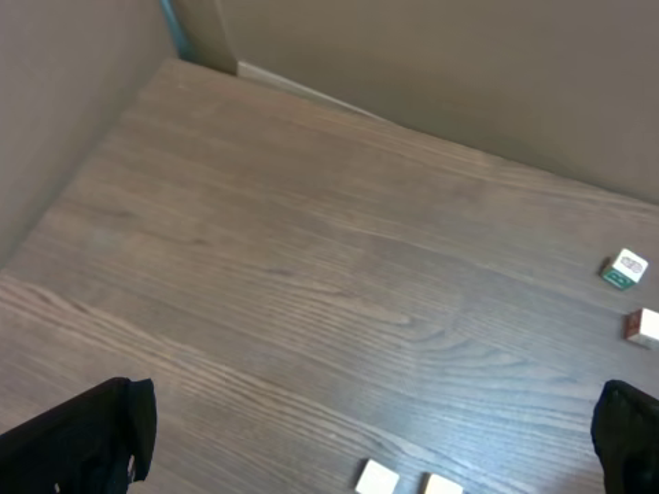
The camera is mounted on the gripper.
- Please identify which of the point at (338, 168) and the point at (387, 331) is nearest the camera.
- the point at (387, 331)
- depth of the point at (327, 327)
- 0.496 m
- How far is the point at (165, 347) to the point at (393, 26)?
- 0.444 m
